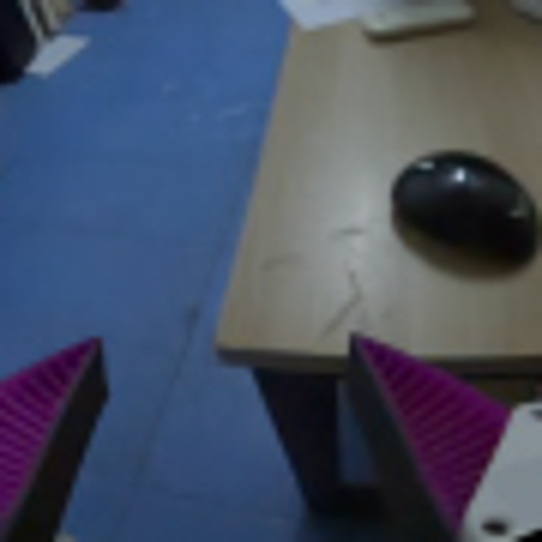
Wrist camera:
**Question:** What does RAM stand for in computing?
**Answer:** Random access memory

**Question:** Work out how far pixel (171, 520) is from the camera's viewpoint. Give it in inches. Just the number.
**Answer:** 35.9

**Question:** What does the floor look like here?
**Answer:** Blue, with faint seams and scuffs

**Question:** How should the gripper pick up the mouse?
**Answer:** Gently, by its sides

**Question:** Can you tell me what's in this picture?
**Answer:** A gripper with purple ridged pads is near the corner of a light wooden desk with a shiny black computer mouse on it, above a blue floor.

